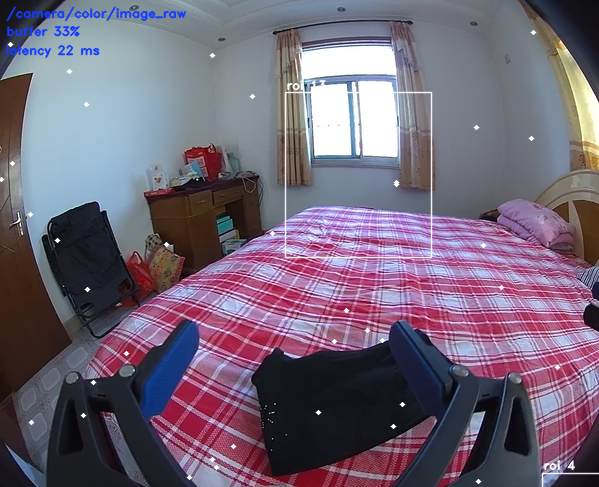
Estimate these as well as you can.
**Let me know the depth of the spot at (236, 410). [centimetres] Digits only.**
23.8

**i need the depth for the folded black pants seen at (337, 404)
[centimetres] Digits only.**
22.9

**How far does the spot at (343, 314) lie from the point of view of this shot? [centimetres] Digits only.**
43.4

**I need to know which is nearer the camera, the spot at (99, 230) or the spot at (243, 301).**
spot at (243, 301)

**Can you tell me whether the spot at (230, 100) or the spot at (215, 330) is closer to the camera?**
spot at (215, 330)

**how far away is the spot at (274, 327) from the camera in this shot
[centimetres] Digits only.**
39.4

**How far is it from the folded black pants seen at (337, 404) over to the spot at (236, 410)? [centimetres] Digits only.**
12.7

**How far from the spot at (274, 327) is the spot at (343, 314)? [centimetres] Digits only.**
13.9

